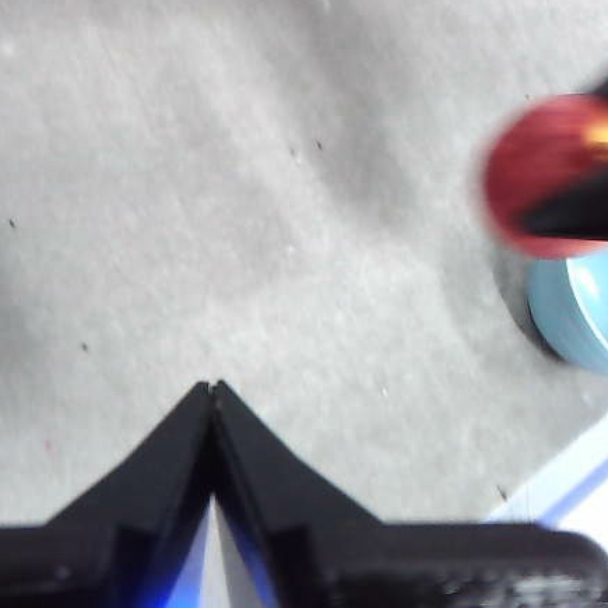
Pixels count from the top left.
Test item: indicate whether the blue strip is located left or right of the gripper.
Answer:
Right
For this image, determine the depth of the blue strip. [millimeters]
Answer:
436mm
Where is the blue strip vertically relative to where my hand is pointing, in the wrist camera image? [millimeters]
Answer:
213mm down
